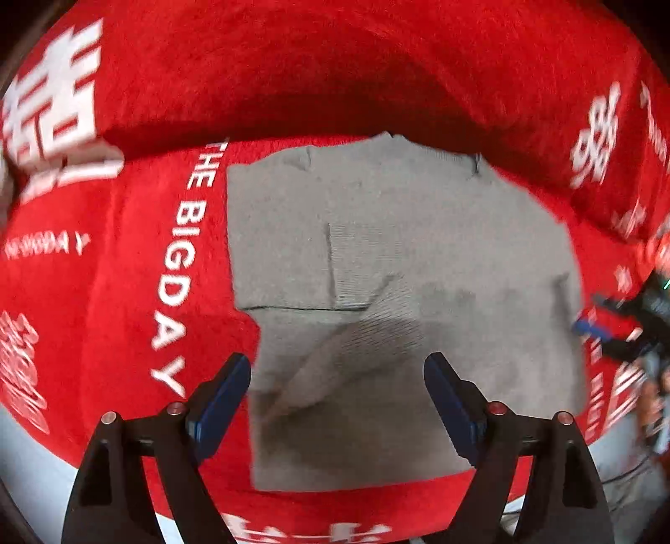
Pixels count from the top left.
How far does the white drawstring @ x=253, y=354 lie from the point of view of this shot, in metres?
not in frame

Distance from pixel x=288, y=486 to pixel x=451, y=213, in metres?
0.32 m

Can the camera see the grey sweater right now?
yes

